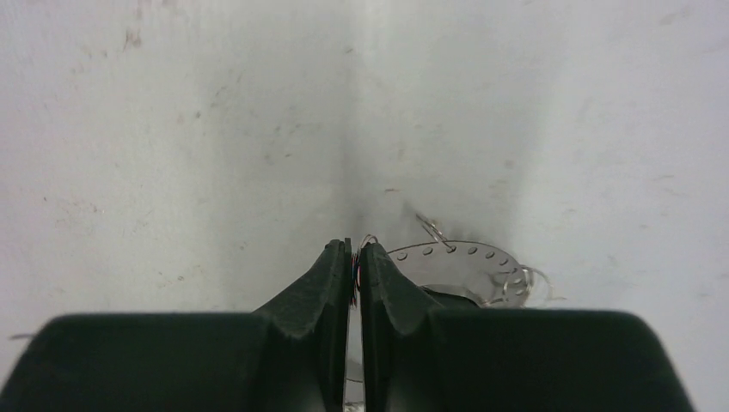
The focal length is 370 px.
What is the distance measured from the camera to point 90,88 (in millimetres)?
148

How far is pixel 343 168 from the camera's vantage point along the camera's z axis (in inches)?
6.86

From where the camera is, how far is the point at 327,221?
187 millimetres

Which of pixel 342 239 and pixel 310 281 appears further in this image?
pixel 342 239

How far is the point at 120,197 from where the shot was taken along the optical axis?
0.170m

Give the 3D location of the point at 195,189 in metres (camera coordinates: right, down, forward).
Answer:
(-0.077, -0.007, 0.172)

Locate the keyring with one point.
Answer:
(451,260)

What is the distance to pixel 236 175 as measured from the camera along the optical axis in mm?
171

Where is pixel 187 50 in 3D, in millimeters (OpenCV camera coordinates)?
(-68, -61, 145)

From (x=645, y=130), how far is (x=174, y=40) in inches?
8.49

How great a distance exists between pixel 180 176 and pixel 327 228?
0.072 meters

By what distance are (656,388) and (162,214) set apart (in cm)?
18.8

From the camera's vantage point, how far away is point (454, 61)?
15.7 centimetres

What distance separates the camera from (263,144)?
16.5cm

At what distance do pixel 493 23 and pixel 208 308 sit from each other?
19.8 cm

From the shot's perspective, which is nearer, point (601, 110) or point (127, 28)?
point (127, 28)

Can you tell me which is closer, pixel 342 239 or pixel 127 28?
pixel 127 28

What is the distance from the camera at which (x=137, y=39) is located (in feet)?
0.465
